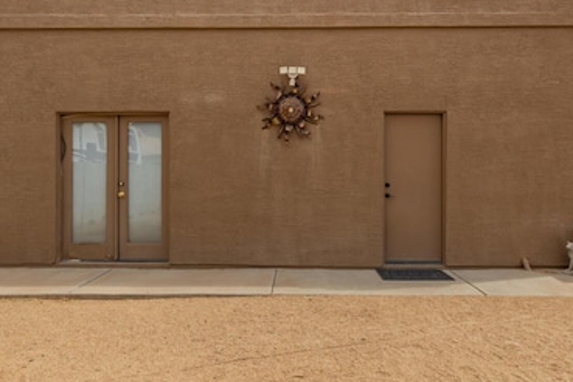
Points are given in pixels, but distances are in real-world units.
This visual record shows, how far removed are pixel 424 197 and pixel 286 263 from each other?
85.8 inches

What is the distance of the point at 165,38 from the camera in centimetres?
740

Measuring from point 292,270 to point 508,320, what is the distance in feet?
9.71

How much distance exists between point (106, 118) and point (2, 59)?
1.65 m

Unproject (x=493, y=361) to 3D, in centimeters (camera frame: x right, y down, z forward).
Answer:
(163, 133, 425)

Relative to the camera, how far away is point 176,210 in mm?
7454

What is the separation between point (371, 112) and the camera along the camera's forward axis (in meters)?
7.37

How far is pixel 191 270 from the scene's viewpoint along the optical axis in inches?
292

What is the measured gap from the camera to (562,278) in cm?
695

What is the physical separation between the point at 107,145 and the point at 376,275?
4.22m

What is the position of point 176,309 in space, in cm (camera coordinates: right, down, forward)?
(-118, 126, 574)

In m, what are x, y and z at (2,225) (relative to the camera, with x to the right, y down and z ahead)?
(-4.00, 0.49, 7.53)

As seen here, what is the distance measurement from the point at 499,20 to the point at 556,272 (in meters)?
3.52

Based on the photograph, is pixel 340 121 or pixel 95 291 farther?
pixel 340 121

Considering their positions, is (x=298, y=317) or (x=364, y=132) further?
(x=364, y=132)

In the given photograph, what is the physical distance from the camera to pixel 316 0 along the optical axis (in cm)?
740

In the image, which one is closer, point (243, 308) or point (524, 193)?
point (243, 308)

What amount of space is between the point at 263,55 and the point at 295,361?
14.8ft

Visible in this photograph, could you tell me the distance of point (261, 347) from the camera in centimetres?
459

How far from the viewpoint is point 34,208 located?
751 centimetres

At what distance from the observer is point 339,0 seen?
7.38 metres
